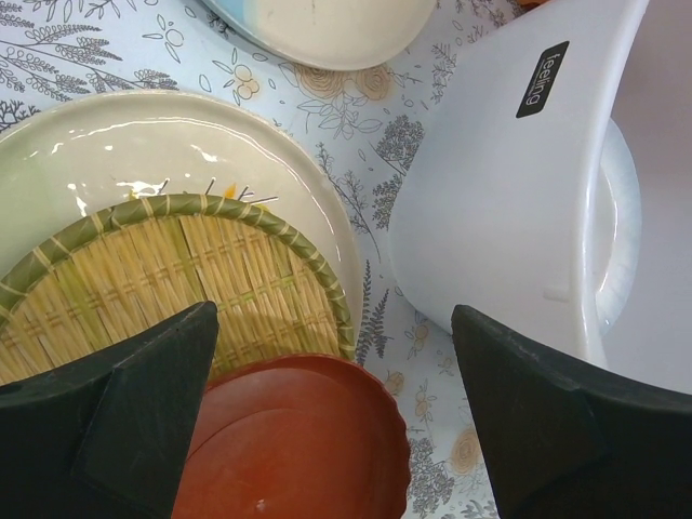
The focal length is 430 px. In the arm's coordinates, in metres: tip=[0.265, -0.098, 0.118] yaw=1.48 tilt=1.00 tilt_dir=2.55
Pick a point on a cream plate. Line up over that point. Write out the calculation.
Cream plate: at (97, 151)
Going straight down, the gripper lands at: (241, 292)
Offset right in the picture ≈ -0.061 m
Offset up in the picture ≈ 0.065 m
Picture right, in the arm's axes = (cos(yaw), sin(yaw)) = (cos(1.48), sin(1.48)) = (0.091, 0.996)
Picture up, in the arm's axes = (-sin(yaw), cos(yaw)) = (-0.996, 0.091)
Move = offset right · picture right + offset up · picture up = -0.061 · (0.091, 0.996) + 0.065 · (-0.996, 0.091) = (-0.070, -0.055) m
Goal = tip + move = (0.265, -0.098) + (-0.070, -0.055) = (0.195, -0.153) m
Distance to move = √((-0.070)² + (-0.055)²) = 0.089 m
Lined up before moving (within 0.02 m)? 0.089 ≥ 0.02, so no
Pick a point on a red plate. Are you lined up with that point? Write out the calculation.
Red plate: at (298, 437)
Going straight down, the gripper lands at: (241, 292)
Offset right in the picture ≈ 0.026 m
Offset up in the picture ≈ -0.078 m
Picture right, in the arm's axes = (cos(yaw), sin(yaw)) = (cos(1.48), sin(1.48)) = (0.091, 0.996)
Picture up, in the arm's axes = (-sin(yaw), cos(yaw)) = (-0.996, 0.091)
Move = offset right · picture right + offset up · picture up = 0.026 · (0.091, 0.996) + (-0.078) · (-0.996, 0.091) = (0.080, 0.019) m
Goal = tip + move = (0.265, -0.098) + (0.080, 0.019) = (0.345, -0.079) m
Distance to move = √(0.080² + 0.019²) = 0.082 m
Lined up (within 0.02 m)? 0.082 ≥ 0.02, so no
